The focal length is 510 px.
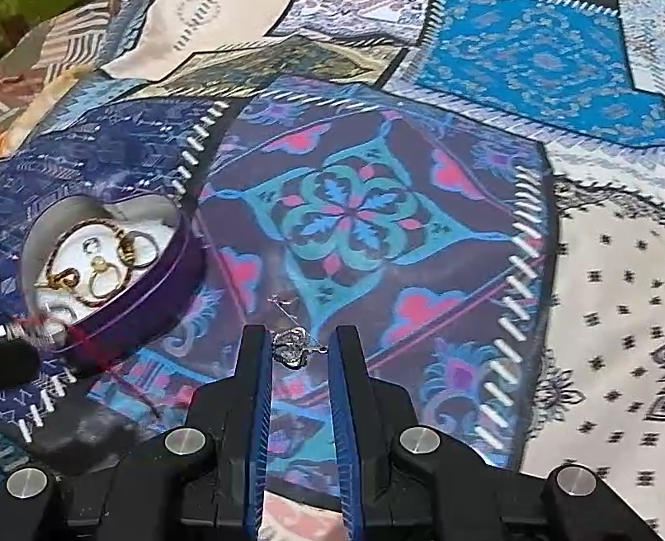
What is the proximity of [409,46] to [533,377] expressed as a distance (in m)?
0.364

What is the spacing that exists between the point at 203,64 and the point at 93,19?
674 millimetres

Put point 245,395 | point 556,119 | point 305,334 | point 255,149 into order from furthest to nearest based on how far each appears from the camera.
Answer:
1. point 556,119
2. point 255,149
3. point 305,334
4. point 245,395

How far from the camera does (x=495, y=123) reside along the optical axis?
0.353 meters

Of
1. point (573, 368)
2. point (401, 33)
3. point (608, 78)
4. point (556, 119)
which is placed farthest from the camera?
point (401, 33)

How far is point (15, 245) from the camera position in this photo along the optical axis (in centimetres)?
29.2

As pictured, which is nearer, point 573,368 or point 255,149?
point 573,368

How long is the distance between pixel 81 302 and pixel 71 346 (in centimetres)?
2.7

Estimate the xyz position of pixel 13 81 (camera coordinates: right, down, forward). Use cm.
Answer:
(-69.8, -40.3, 90.3)

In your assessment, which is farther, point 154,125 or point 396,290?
point 154,125

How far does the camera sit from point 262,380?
3.95 inches

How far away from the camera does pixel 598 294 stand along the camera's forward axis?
21.8 centimetres

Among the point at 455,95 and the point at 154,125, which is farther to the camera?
the point at 455,95

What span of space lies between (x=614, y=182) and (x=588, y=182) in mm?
18

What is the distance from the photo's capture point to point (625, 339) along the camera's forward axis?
20.8cm

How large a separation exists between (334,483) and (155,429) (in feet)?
0.278

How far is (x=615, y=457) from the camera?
6.52 inches

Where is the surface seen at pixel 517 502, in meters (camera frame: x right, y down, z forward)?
(0.030, 0.037, 0.072)

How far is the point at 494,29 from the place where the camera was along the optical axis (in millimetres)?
492

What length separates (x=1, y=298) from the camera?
0.268 metres

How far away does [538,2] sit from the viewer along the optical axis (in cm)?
50.0

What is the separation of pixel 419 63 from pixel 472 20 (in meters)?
0.142

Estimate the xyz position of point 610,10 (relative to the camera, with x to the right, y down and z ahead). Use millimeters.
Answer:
(338, -294, 482)
